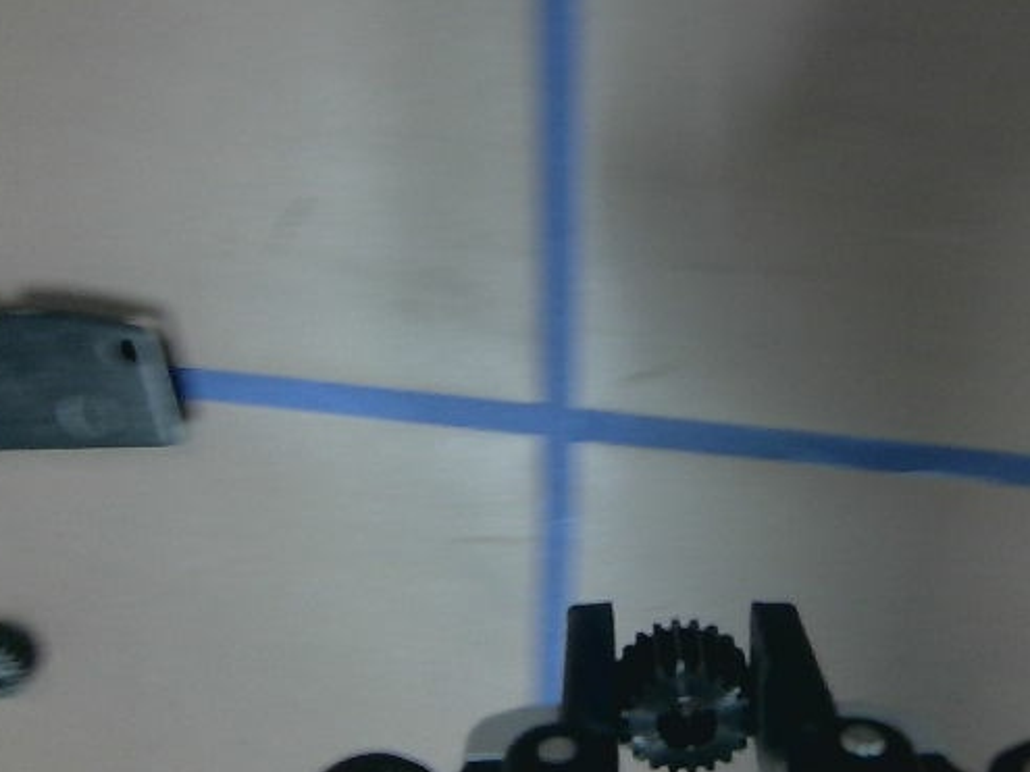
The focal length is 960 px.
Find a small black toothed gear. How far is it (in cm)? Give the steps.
Pixel: (681, 671)
Edge pixels: (680, 625), (686, 770)
Size in pixels = √((686 − 680)² + (770 − 625)²) = 145 px
True size ≈ 2.1 cm
Distance = focal length × true size ÷ size in pixels = 960 × 2.1 ÷ 145 = 13.9 cm
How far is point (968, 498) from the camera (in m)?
0.267
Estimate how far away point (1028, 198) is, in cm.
23.6
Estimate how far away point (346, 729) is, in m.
0.312
